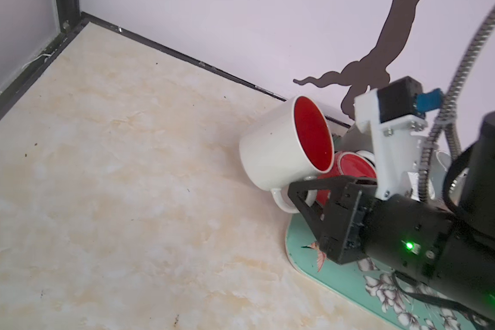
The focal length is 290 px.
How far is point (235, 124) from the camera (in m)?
0.52
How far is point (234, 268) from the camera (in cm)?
37.6
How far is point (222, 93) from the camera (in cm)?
54.7
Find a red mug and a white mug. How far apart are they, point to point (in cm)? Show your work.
Red mug: at (350, 164), depth ≈ 40.5 cm
White mug: at (287, 148), depth ≈ 30.9 cm
Difference across the image ≈ 11.0 cm
Depth difference = 40.5 - 30.9 = 9.6 cm
Total distance = √(difference across the image² + depth difference²) = √(11.0² + 9.6²) = 14.6 cm
